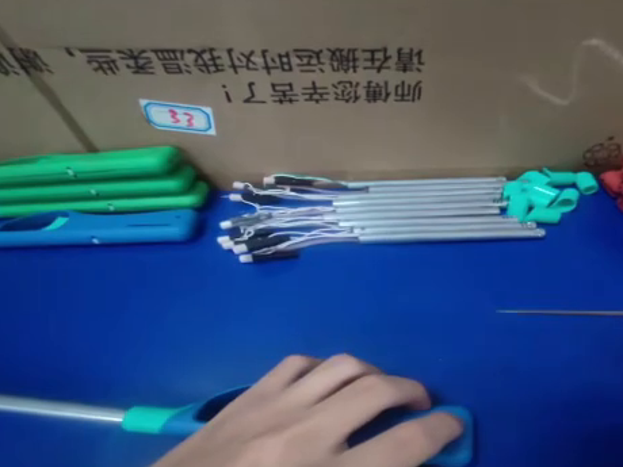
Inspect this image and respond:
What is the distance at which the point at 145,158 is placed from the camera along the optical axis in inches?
13.13

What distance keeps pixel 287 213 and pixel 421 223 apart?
0.100 m

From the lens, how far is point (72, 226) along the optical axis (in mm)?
340

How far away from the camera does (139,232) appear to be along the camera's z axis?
0.328m

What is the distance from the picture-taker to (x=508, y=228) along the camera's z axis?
29.7 cm

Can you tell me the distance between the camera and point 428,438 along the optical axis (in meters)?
0.139

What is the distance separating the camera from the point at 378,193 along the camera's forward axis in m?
0.349

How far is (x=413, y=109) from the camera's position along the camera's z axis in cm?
31.3

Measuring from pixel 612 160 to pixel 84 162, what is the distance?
0.394 m

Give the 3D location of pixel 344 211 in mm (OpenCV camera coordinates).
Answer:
(28, -22, 333)

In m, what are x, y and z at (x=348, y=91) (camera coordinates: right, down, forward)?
(0.028, -0.121, 0.304)

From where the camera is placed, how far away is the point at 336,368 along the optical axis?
0.559 feet

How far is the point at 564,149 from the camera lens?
331 mm

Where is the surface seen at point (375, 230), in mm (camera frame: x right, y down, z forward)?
(48, -3, 308)
